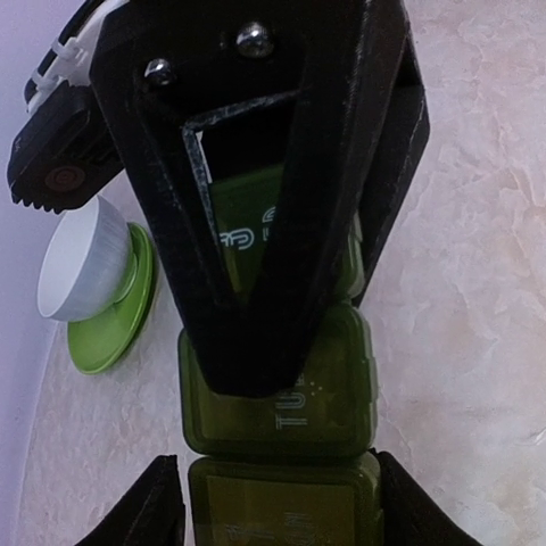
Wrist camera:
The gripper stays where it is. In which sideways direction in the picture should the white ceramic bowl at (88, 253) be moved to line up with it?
right
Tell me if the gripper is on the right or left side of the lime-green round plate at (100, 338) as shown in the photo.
right
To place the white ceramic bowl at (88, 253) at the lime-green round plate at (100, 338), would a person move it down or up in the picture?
down
